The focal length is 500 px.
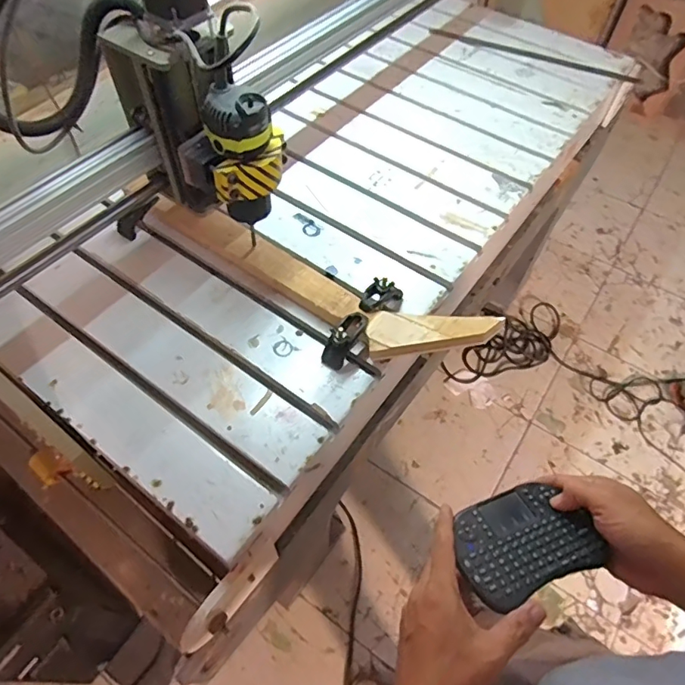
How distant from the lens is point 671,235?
6.424 feet

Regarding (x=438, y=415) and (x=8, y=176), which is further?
(x=438, y=415)

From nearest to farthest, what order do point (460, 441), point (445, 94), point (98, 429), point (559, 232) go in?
point (98, 429) < point (445, 94) < point (460, 441) < point (559, 232)

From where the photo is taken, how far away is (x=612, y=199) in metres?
2.058

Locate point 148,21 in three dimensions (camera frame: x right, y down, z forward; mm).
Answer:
(-214, -354, 547)

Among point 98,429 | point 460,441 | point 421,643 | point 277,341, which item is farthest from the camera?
point 460,441

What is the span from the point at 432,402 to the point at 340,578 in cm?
58.3

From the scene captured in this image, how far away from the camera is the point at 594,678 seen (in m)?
0.363

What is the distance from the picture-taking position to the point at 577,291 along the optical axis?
1.817m

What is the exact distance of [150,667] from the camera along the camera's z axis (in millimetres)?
1156

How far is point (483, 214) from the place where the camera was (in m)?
0.885

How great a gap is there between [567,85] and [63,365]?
1.176 meters

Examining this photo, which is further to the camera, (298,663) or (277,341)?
(298,663)

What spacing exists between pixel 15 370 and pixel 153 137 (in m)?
0.366

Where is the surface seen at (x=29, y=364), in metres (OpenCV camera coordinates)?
(-0.433, 0.031, 0.685)

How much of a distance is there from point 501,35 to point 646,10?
1.425 metres

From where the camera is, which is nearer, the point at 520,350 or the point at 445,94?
the point at 445,94

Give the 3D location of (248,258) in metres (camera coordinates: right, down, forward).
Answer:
(-0.145, -0.129, 0.764)

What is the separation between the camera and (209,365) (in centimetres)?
70.2

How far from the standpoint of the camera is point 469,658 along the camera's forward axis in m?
0.377

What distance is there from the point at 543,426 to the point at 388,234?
0.973 m

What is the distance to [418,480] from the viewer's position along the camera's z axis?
4.662 ft

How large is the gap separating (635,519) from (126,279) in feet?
2.414
